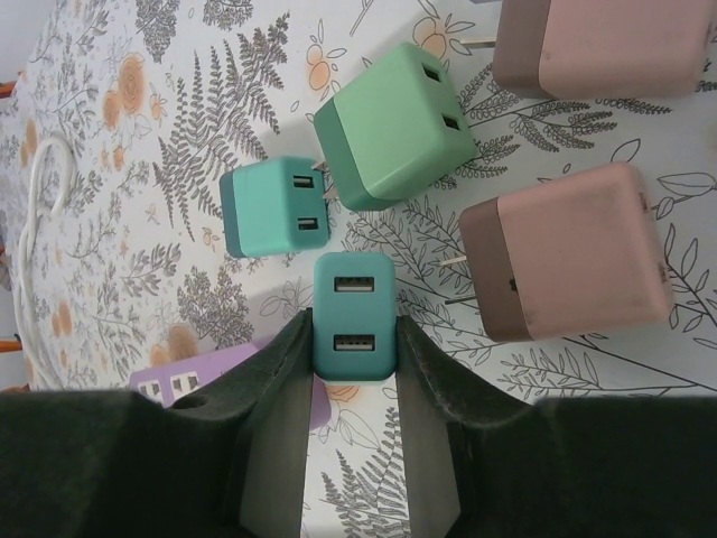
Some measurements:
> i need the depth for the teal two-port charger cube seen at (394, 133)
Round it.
Around 14 centimeters.
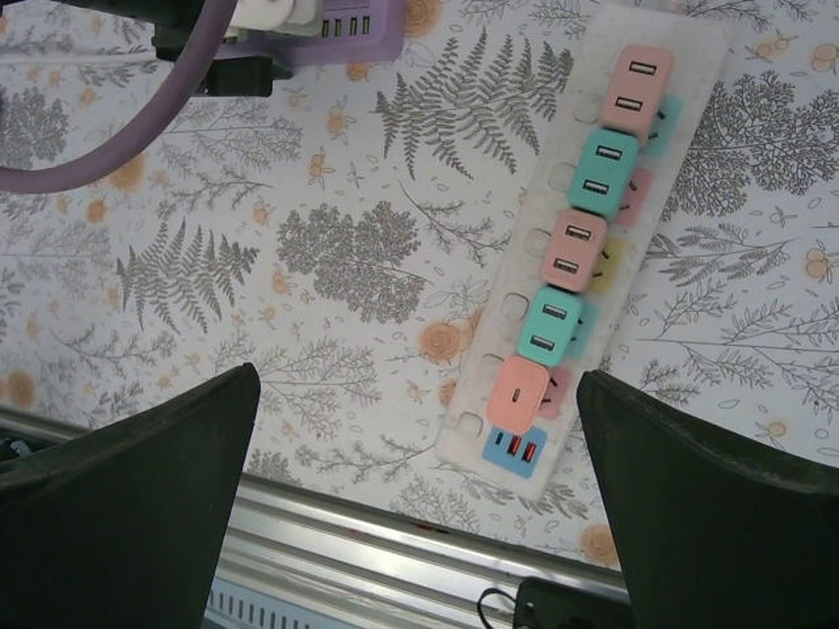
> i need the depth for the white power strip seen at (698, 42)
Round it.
Around 28 centimeters.
